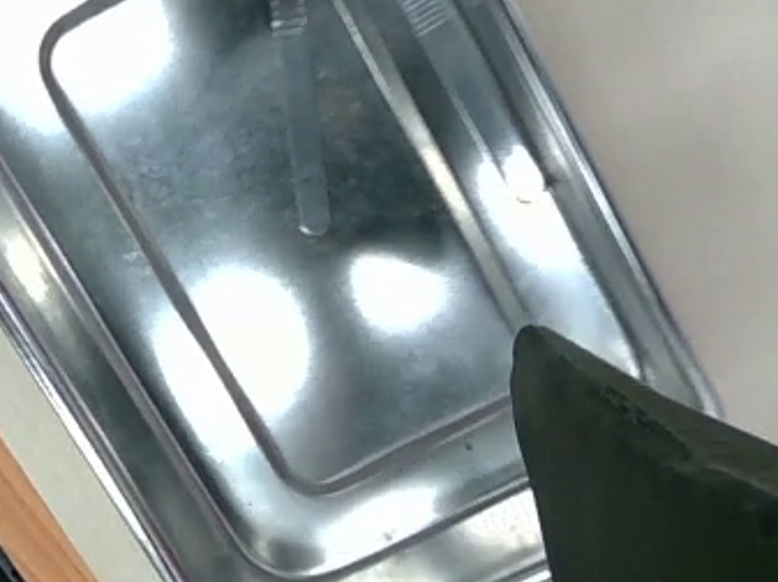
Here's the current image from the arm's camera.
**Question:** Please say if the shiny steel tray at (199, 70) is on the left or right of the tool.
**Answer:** left

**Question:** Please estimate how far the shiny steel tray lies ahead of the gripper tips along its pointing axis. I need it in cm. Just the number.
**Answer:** 13.1

